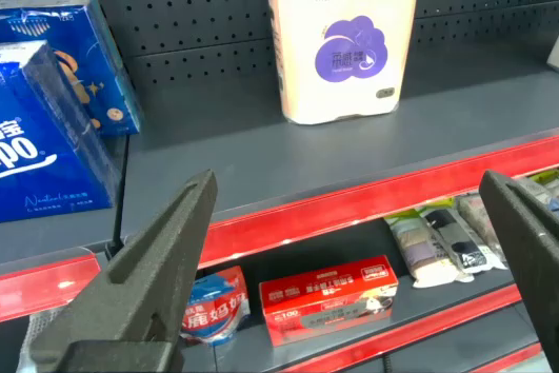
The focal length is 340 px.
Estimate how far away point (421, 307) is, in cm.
69.1
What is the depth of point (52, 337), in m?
0.07
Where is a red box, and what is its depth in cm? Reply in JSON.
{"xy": [323, 300], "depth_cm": 57.4}
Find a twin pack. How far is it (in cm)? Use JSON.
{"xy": [53, 170], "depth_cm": 28.9}
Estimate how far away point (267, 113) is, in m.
0.46
